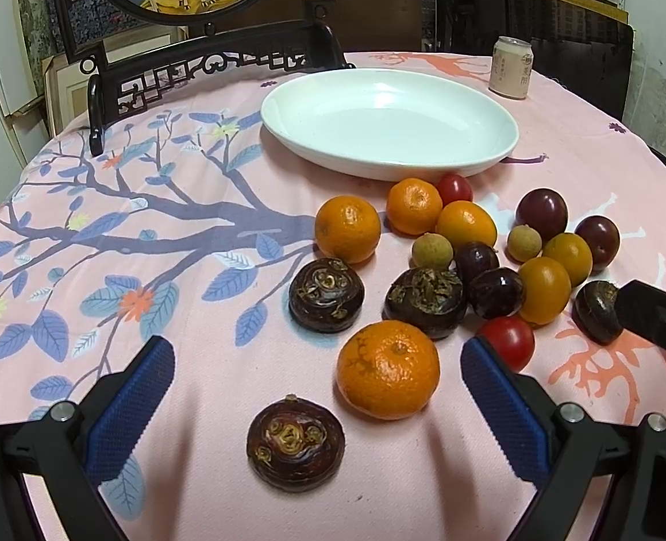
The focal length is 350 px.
Operator: The white plate at (388, 126) from the surface at (138, 131), distance (centimeters)? Round it.
Robot: 31 centimeters
Operator: Work out how far the white plate at (388, 126) is from the camera's viewpoint. Use centimeters. Round it.
Robot: 34 centimeters
Operator: Work out how far the surface at (131, 0) is from the camera's viewpoint. Use centimeters. Round it.
Robot: 29 centimeters
Operator: Can you tell how far the surface at (600, 262) is from the camera (centimeters)? Round it.
Robot: 19 centimeters
Operator: When you look at this photo, can you tell me which of the two, the surface at (138, 131) or the surface at (609, 251), is positioned farther away from the camera that took it?
Robot: The surface at (138, 131)
Operator: What's the depth of the surface at (267, 279) in this frame (centimeters)? Round it.
Robot: 21 centimeters
Operator: How far off is the surface at (343, 387) from whoever took this picture (centimeters)? Round it.
Robot: 14 centimeters
